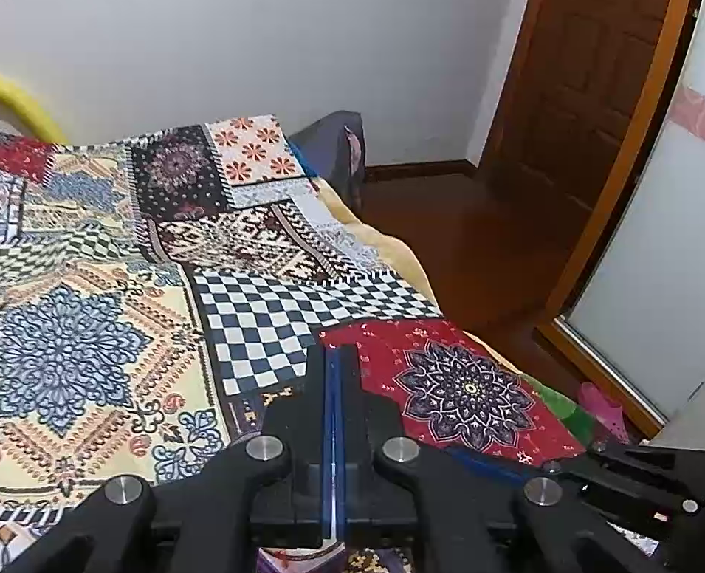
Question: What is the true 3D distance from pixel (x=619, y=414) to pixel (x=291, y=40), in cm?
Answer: about 152.6 centimetres

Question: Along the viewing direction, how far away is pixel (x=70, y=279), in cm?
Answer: about 33.5 centimetres

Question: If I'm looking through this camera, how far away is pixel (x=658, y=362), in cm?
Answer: about 102.5 centimetres

